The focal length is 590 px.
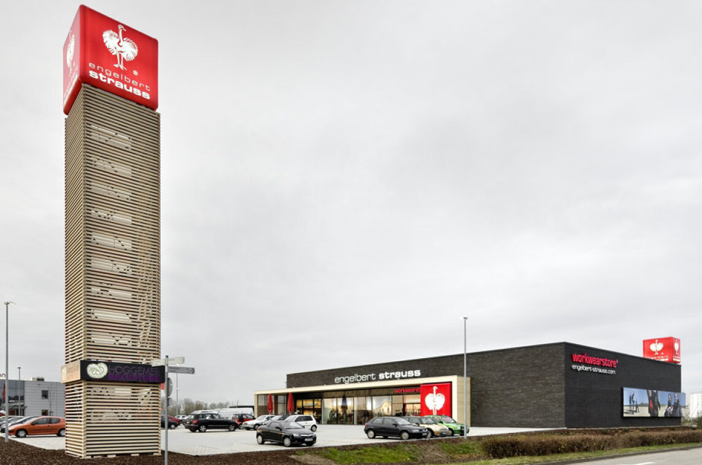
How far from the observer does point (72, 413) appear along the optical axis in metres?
24.1

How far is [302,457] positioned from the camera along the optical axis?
2544cm

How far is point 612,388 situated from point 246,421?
33198 mm

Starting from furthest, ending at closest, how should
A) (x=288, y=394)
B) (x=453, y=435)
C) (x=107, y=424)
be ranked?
(x=288, y=394) > (x=453, y=435) > (x=107, y=424)

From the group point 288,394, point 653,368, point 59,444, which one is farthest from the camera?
point 288,394

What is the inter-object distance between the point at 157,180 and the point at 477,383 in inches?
1458

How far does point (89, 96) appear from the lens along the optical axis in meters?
25.0

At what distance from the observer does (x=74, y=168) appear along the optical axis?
25.5 metres

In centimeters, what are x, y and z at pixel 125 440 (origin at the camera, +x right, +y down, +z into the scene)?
(-898, 828, 2362)

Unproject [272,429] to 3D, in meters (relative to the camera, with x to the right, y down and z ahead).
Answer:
(-4.10, 10.24, 30.86)

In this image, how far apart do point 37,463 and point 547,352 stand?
39.2 metres

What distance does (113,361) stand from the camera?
23.9 m

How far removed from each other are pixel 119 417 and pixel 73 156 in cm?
1118

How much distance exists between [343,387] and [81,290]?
4360cm

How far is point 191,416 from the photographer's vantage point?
48.6 meters

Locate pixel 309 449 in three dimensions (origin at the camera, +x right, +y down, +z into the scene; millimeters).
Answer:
(-1880, 9830, 26938)

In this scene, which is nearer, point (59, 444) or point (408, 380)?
point (59, 444)

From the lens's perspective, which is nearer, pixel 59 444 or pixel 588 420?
pixel 59 444

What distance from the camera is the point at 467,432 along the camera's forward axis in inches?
1524

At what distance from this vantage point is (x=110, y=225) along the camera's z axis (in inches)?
981

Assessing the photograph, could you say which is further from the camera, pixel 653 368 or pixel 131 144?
pixel 653 368

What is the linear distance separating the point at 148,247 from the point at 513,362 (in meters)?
35.5

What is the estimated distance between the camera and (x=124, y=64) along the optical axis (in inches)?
1039
